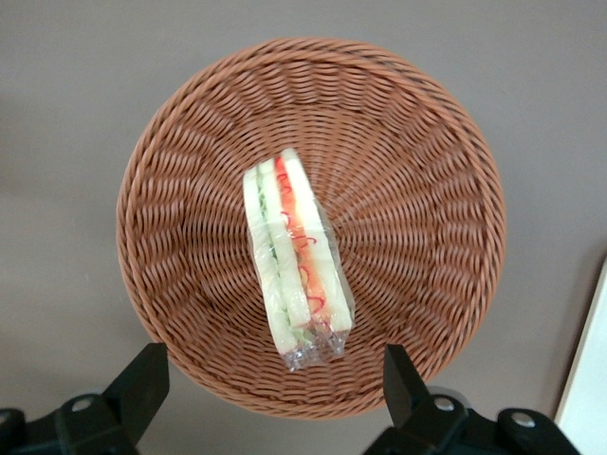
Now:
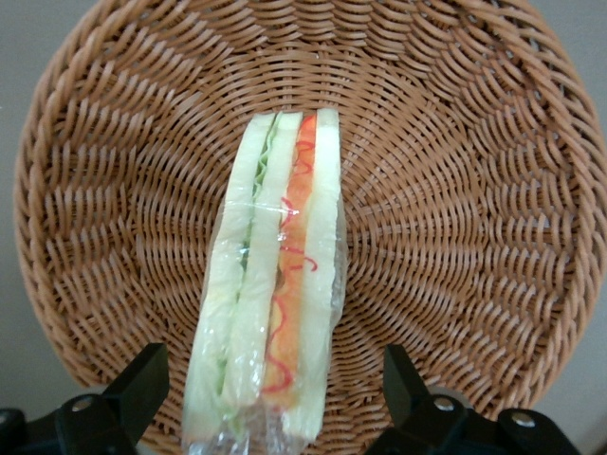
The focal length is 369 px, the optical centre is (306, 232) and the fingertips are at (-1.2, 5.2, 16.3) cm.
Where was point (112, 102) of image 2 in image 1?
[158, 202]
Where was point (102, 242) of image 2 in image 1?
[182, 292]
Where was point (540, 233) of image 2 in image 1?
[466, 213]
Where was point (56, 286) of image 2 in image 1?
[167, 329]
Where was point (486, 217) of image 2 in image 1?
[433, 207]
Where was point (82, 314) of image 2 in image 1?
[189, 342]
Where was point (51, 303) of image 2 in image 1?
[169, 340]
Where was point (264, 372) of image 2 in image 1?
[308, 304]
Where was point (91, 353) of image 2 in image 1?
[205, 365]
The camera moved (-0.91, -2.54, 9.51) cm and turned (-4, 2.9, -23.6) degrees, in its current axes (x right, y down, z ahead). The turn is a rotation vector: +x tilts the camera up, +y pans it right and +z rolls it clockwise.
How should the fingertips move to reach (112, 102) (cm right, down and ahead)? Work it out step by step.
Same point in image 1: (158, 202)
Lens distortion: small
Without the rotation = (158, 202) rotated by (4, -2.9, 23.6) degrees = (165, 113)
Shift in x = 165 − 112 = 53 px
Pixels from centre = 165 − 306 = -141 px
Depth = (focal length × move right − pixels from centre × move ahead) ÷ shift = (369 × (-0.91) − (-141) × 9.51) ÷ 53 = (-335.79 − (-1340.91)) ÷ 53 = 1005.12 ÷ 53 = 19.0 cm
Right of the camera = (x − centre x) × depth ÷ focal length = (112 − 306) × 19.0 ÷ 369 = -10.0 cm
Down from the camera = (y − centre y) × depth ÷ focal length = (102 − 232) × 19.0 ÷ 369 = -6.7 cm
Offset = (right, down, depth) − fingertips = (-10.0, -6.7, 19.0) − (-1.2, 5.2, 16.3) = (-8.8, -11.9, 2.7) cm
Between the fingers? no
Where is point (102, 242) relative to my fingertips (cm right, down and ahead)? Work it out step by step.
Same point in image 1: (182, 292)
Lens distortion: small
Without the rotation = (182, 292) rotated by (4, -2.9, 23.6) degrees = (153, 208)
Shift in x = 153 − 102 = 51 px
Pixels from centre = 153 − 306 = -153 px
Depth = (focal length × move right − pixels from centre × move ahead) ÷ shift = (369 × (-0.91) − (-153) × 9.51) ÷ 51 = (-335.79 − (-1455.03)) ÷ 51 = 1119.24 ÷ 51 = 21.9 cm
Right of the camera = (x − centre x) × depth ÷ focal length = (102 − 306) × 21.9 ÷ 369 = -12.1 cm
Down from the camera = (y − centre y) × depth ÷ focal length = (242 − 232) × 21.9 ÷ 369 = 0.6 cm
Offset = (right, down, depth) − fingertips = (-12.1, 0.6, 21.9) − (-1.2, 5.2, 16.3) = (-10.9, -4.6, 5.6) cm
Between the fingers? no
